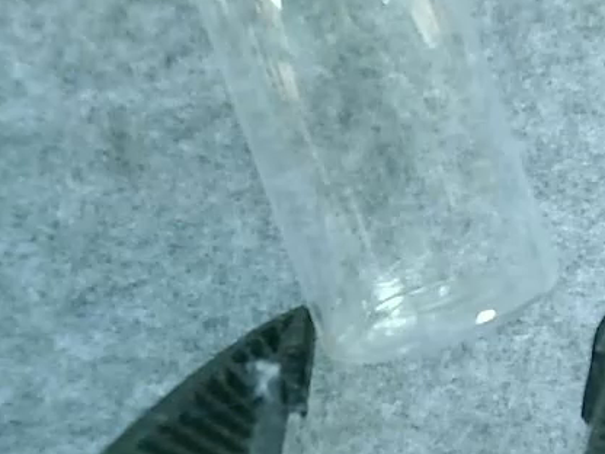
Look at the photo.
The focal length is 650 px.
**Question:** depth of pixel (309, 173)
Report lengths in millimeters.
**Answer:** 128

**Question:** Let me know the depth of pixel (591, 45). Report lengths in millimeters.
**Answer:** 135

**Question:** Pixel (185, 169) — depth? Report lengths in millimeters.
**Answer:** 125

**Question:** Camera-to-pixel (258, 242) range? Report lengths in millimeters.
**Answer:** 127

